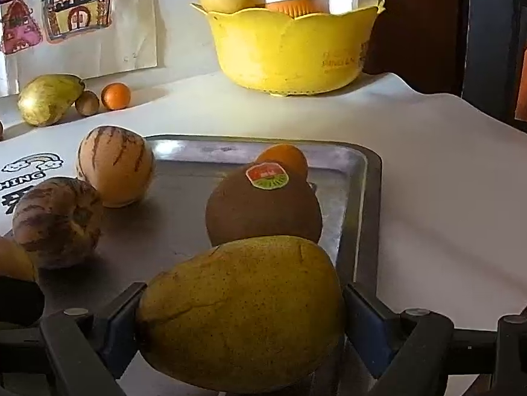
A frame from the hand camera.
Measured across, the oval yellow-green mango at (247, 316) comes to 57 mm.
In terms of distance to the camera, between the metal tray at (157, 234) and the yellow bowl at (271, 51) the larger belongs to the yellow bowl.
From the viewpoint of this photo, the oval yellow-green mango at (247, 316) is 113 mm away.
Relative to the camera, the small orange at (116, 95) sits at a depth of 472 mm.
